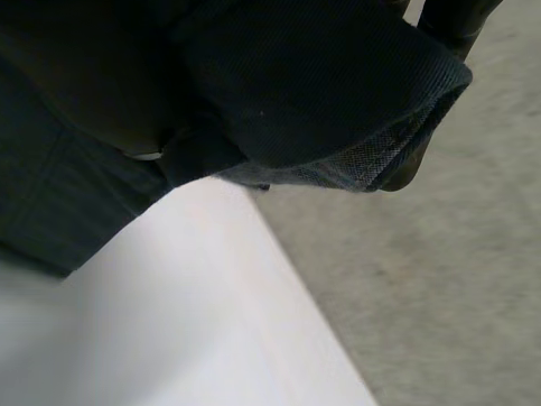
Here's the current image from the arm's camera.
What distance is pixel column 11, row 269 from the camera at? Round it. 29 centimeters
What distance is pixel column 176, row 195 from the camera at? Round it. 51 centimeters
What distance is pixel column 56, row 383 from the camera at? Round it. 28 centimeters
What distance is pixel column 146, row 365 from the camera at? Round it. 34 centimeters
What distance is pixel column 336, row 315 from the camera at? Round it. 65 centimeters
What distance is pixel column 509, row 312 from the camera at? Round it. 56 centimeters
